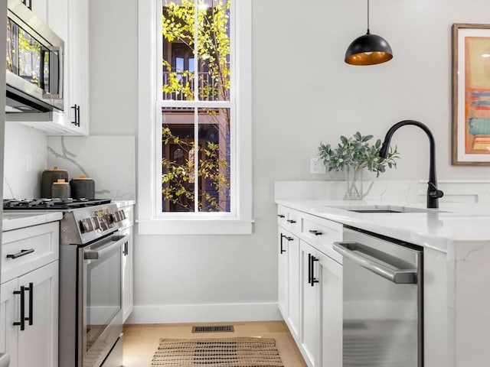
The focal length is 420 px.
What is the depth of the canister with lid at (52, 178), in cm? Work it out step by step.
Opposite edges: (50, 168), (50, 198)
Physical size ≈ 19.0 cm
Apparent size = 198 - 168 = 30 px
Distance from the camera = focal length × physical size / apparent size = 420 × 19.0 / 30 = 266.0 cm
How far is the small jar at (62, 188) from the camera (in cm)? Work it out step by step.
Opposite edges: (61, 178), (61, 199)
Physical size ≈ 12.3 cm
Apparent size = 199 - 178 = 21 px
Distance from the camera = focal length × physical size / apparent size = 420 × 12.3 / 21 = 246.0 cm
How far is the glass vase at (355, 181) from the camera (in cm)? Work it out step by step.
Opposite edges: (353, 167), (353, 200)
Physical size ≈ 23.0 cm
Apparent size = 200 - 167 = 33 px
Distance from the camera = focal length × physical size / apparent size = 420 × 23.0 / 33 = 292.7 cm
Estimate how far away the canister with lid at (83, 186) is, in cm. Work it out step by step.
Opposite edges: (70, 187), (95, 187)
Physical size ≈ 16.2 cm
Apparent size = 95 - 70 = 25 px
Distance from the camera = focal length × physical size / apparent size = 420 × 16.2 / 25 = 272.2 cm
